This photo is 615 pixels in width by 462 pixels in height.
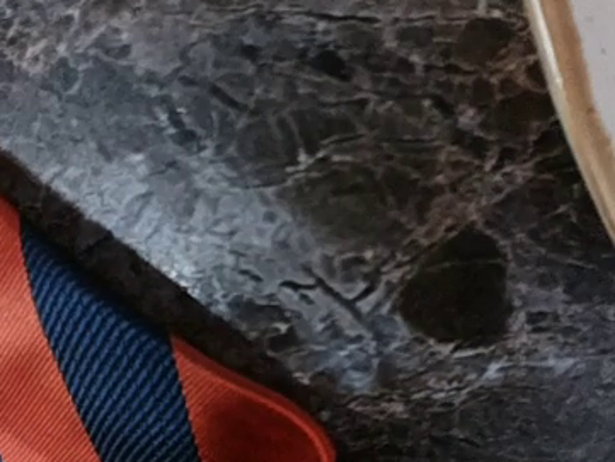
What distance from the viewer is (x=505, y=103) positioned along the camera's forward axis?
2.66 inches

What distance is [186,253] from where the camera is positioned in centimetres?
7.9

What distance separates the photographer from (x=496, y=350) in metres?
0.079

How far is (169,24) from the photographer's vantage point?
6.9 cm

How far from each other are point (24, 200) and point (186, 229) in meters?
0.026

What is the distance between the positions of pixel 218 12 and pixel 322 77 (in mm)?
15

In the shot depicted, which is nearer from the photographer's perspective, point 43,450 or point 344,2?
point 344,2

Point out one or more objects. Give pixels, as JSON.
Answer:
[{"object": "tie", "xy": [26, 358]}]

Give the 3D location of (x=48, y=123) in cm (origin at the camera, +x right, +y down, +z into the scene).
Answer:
(-3.6, -1.5, 7.4)

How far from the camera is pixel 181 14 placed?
68 mm

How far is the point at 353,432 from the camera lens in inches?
3.39

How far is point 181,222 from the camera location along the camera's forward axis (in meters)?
0.077

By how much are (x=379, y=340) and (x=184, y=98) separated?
42mm

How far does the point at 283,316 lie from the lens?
3.16 inches

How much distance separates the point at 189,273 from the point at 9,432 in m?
0.045

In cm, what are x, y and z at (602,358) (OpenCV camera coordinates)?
(4.4, 1.9, 7.8)
